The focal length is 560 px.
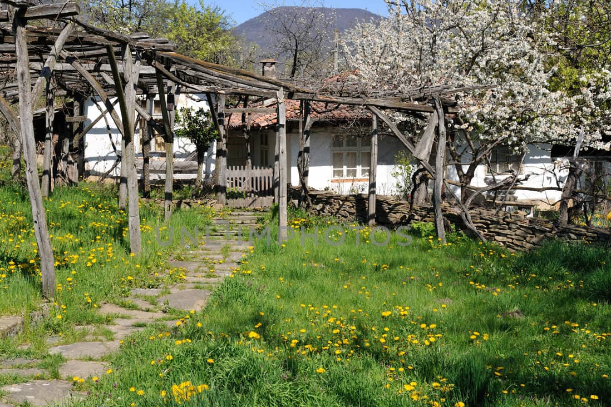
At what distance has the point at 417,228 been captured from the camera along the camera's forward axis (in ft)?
37.9

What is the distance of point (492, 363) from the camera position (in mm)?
4814

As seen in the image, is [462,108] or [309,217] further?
[462,108]

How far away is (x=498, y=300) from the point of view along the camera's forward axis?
6643 mm

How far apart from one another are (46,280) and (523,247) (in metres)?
7.65

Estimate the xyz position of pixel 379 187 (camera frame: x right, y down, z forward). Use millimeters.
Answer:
(2696, -564, 20738)

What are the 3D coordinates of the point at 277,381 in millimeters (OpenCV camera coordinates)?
(-208, 1309, 4075)

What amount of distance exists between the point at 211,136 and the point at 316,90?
740 centimetres

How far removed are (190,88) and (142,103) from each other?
600cm

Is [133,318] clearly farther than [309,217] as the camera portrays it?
No

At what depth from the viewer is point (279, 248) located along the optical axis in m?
9.64

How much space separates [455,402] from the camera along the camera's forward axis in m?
3.59

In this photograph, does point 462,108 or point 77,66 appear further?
point 462,108

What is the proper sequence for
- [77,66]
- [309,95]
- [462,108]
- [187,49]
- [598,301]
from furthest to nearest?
[187,49] > [462,108] > [309,95] > [77,66] > [598,301]

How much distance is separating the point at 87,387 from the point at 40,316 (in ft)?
5.67

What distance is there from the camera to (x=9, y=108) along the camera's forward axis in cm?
610

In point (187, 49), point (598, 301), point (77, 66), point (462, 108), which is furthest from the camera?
point (187, 49)

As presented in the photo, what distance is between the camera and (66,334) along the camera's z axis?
17.3 ft

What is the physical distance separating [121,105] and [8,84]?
652 centimetres

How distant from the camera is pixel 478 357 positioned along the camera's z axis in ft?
14.1

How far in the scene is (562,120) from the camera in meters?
18.4

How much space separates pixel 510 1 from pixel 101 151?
15594 millimetres

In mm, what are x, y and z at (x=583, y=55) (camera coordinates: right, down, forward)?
(8965, -4769, 18878)
